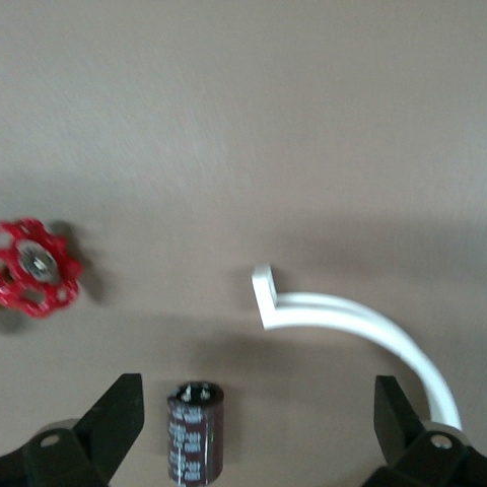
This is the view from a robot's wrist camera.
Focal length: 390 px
Q1. Which side of the dark brown cylindrical electrolytic capacitor, right or left, should a spoon go if it must sit between the dark brown cylindrical electrolytic capacitor and the white curved bracket in the picture?
A1. Right.

Q2. If the image were wrongly displayed as its mirror image, which way would one look from the white curved bracket to find the dark brown cylindrical electrolytic capacitor, left or right?
A2. Right.

